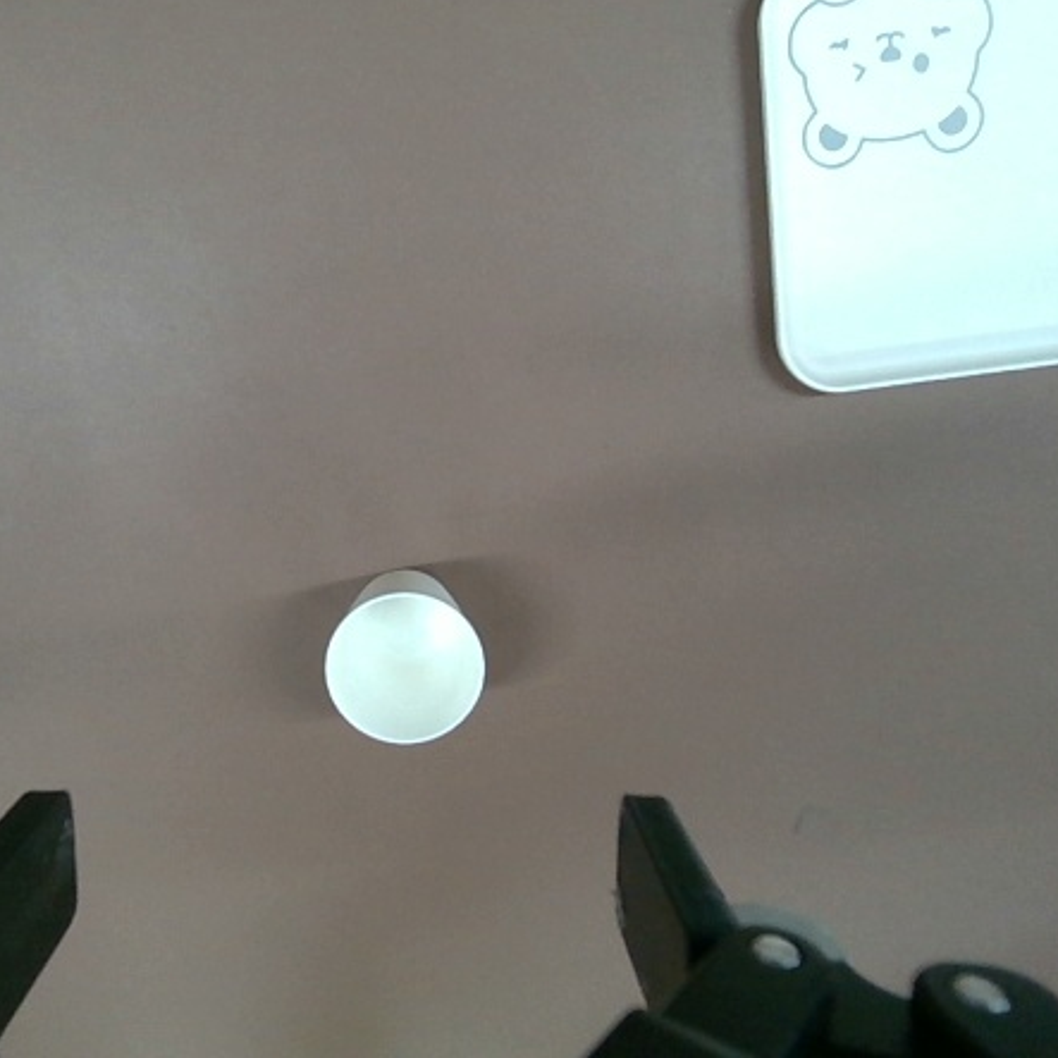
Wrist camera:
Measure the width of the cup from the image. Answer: ~76 mm
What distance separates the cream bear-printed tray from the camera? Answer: ~472 mm
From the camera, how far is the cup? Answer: ~449 mm
